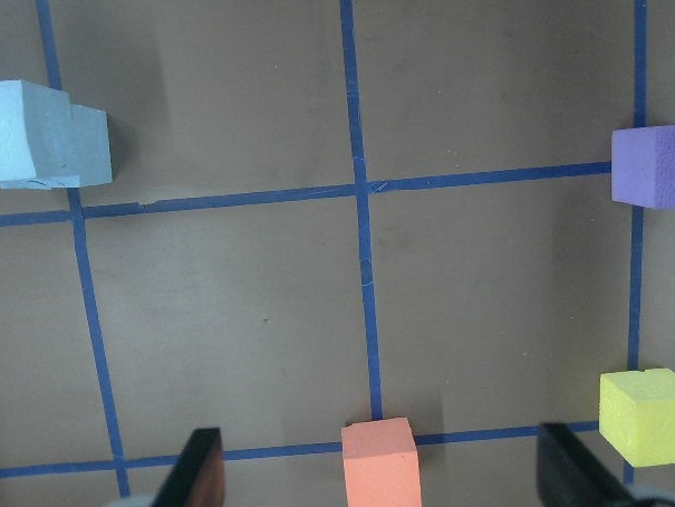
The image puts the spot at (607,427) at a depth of 18.3 in.
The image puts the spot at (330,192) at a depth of 17.3 in.
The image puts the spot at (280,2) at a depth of 16.2 in.
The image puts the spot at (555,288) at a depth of 18.0 in.
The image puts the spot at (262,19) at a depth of 16.3 in.
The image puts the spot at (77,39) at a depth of 16.4 in.
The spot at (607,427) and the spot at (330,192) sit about 12.7 in from each other.
